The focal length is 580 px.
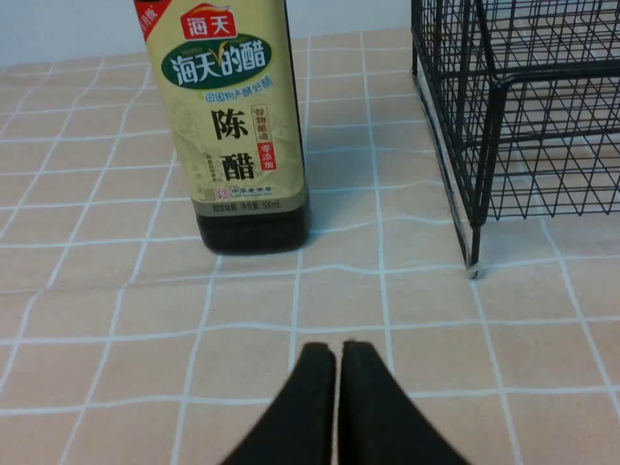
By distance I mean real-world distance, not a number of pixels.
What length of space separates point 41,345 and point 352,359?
253 millimetres

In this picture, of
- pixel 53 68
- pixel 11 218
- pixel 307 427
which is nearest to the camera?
pixel 307 427

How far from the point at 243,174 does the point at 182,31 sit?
79mm

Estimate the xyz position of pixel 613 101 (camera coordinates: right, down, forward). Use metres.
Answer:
(0.215, -0.092, 0.410)

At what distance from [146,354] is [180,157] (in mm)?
102

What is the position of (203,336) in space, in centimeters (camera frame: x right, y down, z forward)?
(-5.5, 5.4, 30.2)

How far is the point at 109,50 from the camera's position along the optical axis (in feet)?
1.927

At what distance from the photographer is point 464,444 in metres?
0.244

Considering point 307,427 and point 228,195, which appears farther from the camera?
point 228,195

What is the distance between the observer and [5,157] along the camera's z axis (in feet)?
1.507

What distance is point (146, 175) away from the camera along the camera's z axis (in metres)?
0.424

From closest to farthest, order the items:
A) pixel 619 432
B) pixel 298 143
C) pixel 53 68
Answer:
1. pixel 619 432
2. pixel 298 143
3. pixel 53 68

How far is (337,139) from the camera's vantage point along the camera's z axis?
43.4cm

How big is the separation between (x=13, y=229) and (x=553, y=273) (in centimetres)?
33.5

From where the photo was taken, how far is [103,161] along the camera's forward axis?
44.2 cm

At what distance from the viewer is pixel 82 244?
37.0 centimetres

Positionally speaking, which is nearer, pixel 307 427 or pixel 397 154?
pixel 307 427

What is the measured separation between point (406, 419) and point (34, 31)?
1.978 feet

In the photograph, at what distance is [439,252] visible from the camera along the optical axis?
1.096 feet

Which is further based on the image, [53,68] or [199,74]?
[53,68]

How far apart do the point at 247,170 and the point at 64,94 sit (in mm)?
305

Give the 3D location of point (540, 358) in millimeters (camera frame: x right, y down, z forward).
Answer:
(109, 60, 273)

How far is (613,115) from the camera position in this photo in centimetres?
42.1
